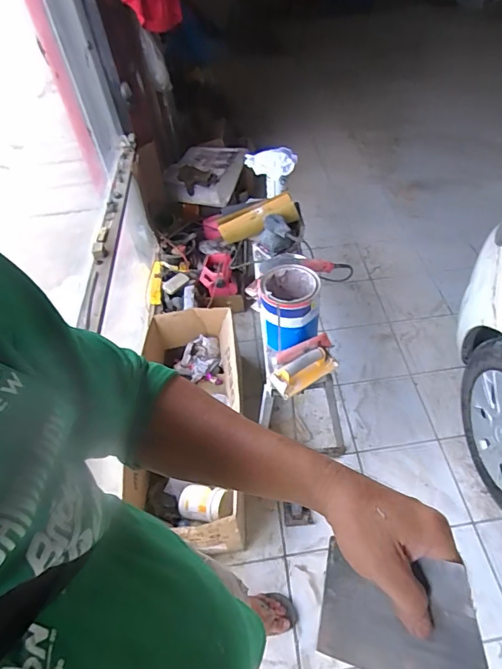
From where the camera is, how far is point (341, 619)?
1.169 feet

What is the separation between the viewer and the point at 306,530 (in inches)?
54.64

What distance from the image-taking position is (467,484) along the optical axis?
1443mm

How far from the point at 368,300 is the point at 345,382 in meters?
0.545

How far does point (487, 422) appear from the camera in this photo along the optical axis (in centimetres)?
133.4

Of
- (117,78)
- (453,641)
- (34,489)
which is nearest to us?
(34,489)

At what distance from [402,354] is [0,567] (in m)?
1.838

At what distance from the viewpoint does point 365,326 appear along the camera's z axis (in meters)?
1.995

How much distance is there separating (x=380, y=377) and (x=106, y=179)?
4.489ft

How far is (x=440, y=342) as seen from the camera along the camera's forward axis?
1.846m

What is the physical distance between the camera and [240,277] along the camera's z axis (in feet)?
7.219

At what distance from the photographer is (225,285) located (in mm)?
2135

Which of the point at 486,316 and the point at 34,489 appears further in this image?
the point at 486,316

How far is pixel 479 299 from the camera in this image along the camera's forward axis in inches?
49.14

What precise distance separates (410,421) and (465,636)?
1430mm

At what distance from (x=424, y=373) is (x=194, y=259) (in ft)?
3.992

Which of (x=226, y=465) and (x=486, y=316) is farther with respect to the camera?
(x=486, y=316)

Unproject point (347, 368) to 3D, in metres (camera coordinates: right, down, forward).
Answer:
(0.408, 0.142, 1.827)

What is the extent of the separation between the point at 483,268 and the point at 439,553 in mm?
1157

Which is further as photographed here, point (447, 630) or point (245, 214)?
point (245, 214)

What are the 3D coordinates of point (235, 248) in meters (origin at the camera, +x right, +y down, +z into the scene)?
(-0.071, -0.433, 2.259)

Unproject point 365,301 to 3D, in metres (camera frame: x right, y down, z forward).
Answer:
(0.568, -0.159, 2.123)

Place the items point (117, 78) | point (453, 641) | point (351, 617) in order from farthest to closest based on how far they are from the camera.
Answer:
point (117, 78)
point (351, 617)
point (453, 641)
